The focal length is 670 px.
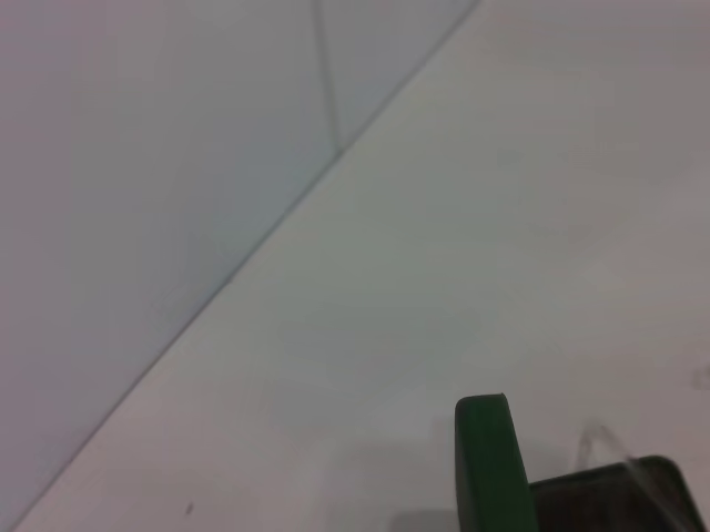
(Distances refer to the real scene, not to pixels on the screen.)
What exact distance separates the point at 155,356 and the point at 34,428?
74 mm

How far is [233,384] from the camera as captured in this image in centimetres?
34.3

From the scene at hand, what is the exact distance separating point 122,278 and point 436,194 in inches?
8.33

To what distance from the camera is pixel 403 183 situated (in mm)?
462

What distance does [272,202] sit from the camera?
1.416 ft

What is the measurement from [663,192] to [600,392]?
167 millimetres

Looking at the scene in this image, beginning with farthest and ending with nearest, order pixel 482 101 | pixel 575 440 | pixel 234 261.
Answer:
1. pixel 482 101
2. pixel 234 261
3. pixel 575 440

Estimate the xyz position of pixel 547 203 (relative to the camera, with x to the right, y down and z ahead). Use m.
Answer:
(0.124, -0.041, 0.422)

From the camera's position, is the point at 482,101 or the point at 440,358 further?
the point at 482,101

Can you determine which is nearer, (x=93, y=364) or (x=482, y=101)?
(x=93, y=364)

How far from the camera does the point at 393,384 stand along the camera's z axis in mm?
328

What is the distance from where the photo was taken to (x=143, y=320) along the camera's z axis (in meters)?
0.348

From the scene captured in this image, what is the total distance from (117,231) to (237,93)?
4.31 inches

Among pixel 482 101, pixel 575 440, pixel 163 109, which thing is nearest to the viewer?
pixel 575 440

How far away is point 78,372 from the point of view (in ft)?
1.040

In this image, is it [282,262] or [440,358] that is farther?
[282,262]

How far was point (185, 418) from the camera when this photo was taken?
0.330m

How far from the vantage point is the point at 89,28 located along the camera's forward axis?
0.281m

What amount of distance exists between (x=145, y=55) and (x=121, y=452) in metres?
0.185

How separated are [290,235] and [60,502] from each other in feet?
0.663

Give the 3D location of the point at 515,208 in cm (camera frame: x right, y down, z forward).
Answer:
(10.5, -3.8, 42.2)

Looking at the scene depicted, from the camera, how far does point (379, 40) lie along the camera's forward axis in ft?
1.696

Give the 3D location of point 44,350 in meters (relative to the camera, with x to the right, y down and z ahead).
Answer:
(-0.132, 0.036, 0.297)
